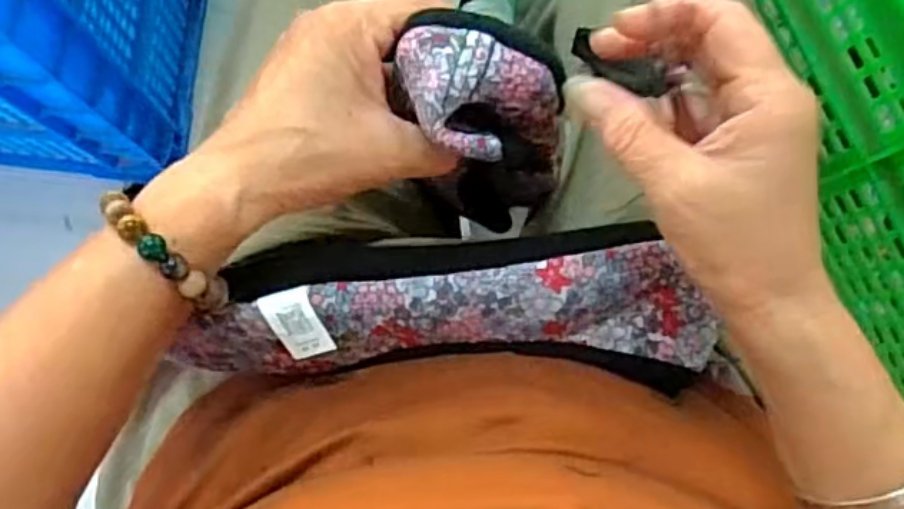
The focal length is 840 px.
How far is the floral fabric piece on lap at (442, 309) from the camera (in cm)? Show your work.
Edges: (190, 319), (715, 348)
Actual span ≈ 22.8 cm
Span in pixels = √((715 - 190)² + (348 - 319)²) = 526 px
Depth = focal length × actual span / span in pixels = 840 × 22.8 / 526 = 36.4 cm
